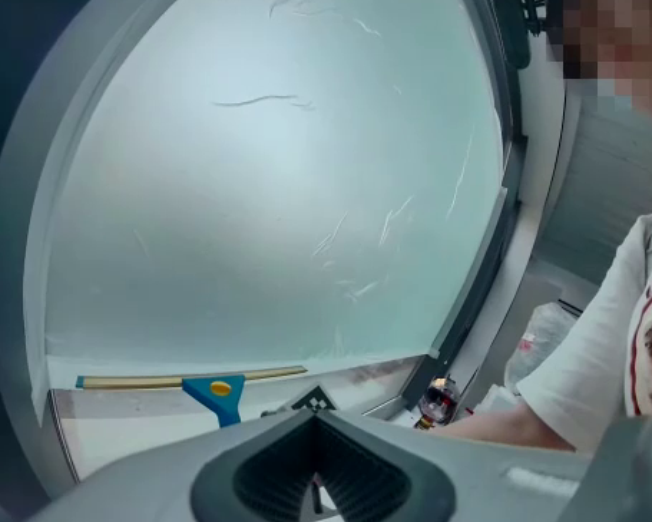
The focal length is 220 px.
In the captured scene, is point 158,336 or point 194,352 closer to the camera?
point 158,336

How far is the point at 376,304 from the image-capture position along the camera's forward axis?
0.531 meters

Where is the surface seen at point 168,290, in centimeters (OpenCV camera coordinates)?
(-17.5, 2.7, 20.5)

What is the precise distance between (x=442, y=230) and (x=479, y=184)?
43.6 centimetres

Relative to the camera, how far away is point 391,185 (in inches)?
16.70

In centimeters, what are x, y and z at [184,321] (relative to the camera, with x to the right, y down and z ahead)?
(-17.4, 7.0, 22.6)

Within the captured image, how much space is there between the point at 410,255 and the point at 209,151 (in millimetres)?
521

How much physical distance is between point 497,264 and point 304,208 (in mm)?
2351

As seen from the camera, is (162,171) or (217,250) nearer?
(162,171)

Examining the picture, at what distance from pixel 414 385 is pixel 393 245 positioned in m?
1.224

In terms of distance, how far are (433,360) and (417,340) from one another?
440mm

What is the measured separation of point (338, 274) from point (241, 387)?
0.250 meters

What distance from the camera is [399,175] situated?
1.411ft

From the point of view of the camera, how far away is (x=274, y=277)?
0.301m

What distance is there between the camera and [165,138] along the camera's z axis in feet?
0.548

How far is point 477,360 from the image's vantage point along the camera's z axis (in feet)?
5.749

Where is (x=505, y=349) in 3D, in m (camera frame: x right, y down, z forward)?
(1.748, 0.768, 1.647)

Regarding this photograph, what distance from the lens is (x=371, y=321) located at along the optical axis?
1.805ft

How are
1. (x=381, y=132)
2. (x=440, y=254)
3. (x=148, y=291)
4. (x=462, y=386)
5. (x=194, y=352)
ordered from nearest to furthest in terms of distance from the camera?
(x=148, y=291), (x=194, y=352), (x=381, y=132), (x=440, y=254), (x=462, y=386)

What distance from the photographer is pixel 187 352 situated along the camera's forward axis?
0.236 m

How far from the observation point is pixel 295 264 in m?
0.320

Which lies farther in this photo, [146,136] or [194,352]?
[194,352]

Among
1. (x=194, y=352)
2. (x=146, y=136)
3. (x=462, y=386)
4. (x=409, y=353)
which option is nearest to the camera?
(x=146, y=136)
